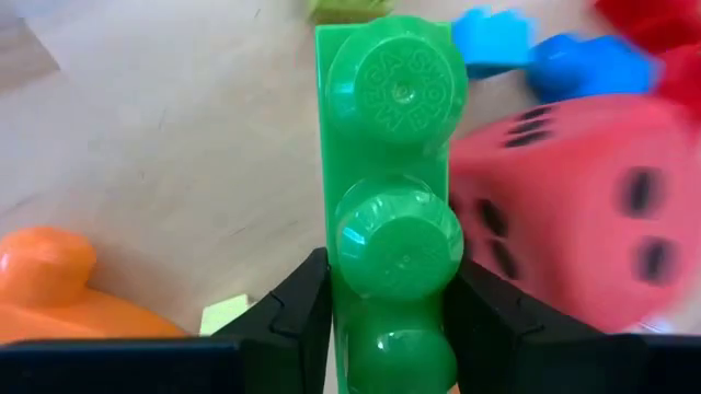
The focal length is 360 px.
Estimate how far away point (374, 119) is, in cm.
6.9
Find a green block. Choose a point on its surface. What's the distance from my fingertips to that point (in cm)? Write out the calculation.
Where the fingertips would meet: pixel (386, 262), depth ≈ 11.0 cm
Green block: pixel (390, 67), depth ≈ 6.6 cm
Ahead = object depth - fingertip depth = 6.6 - 11.0 = -4.4 cm
Right of the fingertips ≈ -0.3 cm
Down from the fingertips ≈ -4.4 cm
Total distance = √(ahead² + right² + down²) = √((-4.4)² + (-0.3)² + (-4.4)²) = 6.2 cm
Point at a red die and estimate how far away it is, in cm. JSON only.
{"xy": [575, 175], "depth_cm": 11.2}
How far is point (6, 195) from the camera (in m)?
0.13
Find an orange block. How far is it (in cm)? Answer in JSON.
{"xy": [52, 310], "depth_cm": 11.6}
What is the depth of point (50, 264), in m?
0.12
